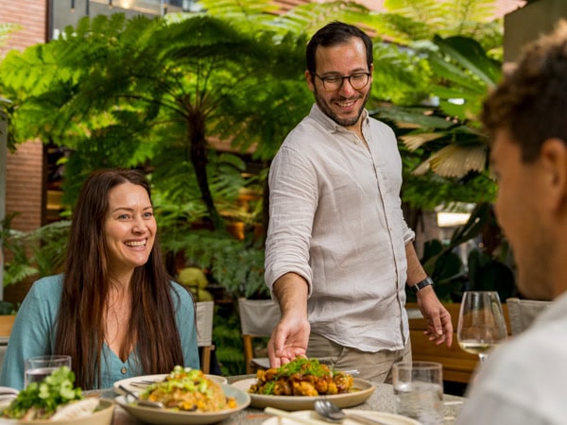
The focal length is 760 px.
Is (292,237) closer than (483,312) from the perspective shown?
No

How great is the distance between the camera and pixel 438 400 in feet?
4.48

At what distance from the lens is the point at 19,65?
6051 millimetres

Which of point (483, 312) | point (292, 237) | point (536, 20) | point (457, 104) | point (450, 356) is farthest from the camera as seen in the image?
point (457, 104)

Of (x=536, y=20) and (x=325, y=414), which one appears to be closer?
(x=325, y=414)

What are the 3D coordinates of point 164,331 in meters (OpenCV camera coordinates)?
(-0.36, 0.36, 2.32)

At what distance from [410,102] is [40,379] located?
716 centimetres

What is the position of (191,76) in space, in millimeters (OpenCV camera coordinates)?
(-761, -1129, 6305)

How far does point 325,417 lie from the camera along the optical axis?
1397 millimetres

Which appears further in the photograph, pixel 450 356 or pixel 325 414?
pixel 450 356

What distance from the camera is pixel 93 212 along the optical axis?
8.05 feet

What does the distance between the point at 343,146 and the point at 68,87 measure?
14.7ft

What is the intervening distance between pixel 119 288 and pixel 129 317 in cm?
13

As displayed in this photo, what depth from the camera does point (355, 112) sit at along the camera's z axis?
2367 millimetres

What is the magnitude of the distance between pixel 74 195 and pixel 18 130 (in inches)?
32.1

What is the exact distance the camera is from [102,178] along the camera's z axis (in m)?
2.47

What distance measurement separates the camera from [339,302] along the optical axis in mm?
2293

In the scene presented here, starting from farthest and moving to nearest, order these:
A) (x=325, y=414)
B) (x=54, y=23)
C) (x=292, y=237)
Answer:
(x=54, y=23), (x=292, y=237), (x=325, y=414)

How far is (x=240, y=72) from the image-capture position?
6.17 m

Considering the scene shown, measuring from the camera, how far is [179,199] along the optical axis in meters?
6.43

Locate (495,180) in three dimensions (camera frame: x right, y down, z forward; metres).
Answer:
(1.57, -0.23, 5.64)

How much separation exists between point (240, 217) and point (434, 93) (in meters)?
2.00

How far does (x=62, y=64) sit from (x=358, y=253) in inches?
174
